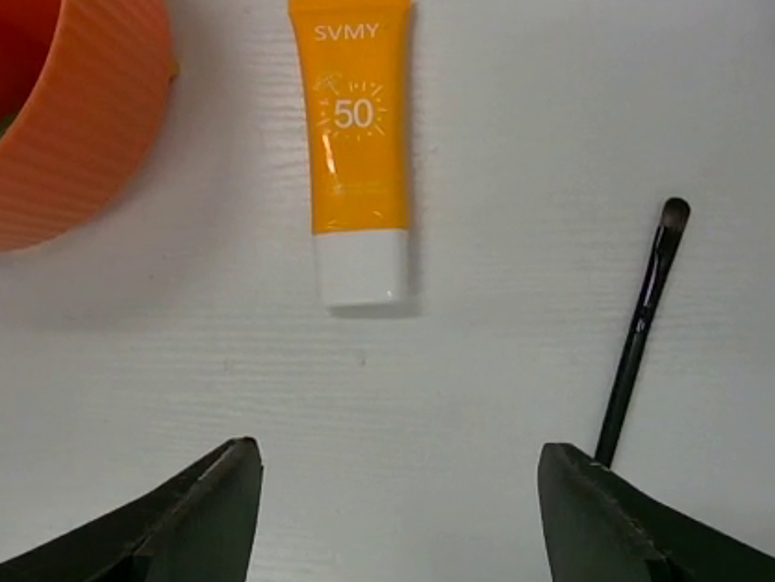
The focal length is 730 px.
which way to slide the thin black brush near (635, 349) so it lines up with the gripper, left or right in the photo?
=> Left.
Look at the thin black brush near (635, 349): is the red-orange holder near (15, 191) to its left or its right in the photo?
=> Left.
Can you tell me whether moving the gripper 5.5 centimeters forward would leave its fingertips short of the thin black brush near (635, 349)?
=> Yes.
